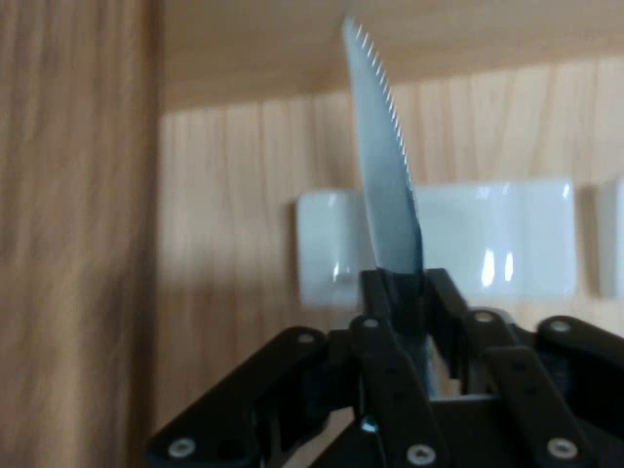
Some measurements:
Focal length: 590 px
the surface at <388, 22> farther than the surface at <565, 447> by - 11.7 cm
the surface at <114, 33> camera distance - 15.9 cm
the surface at <21, 190> observed depth - 15.3 cm
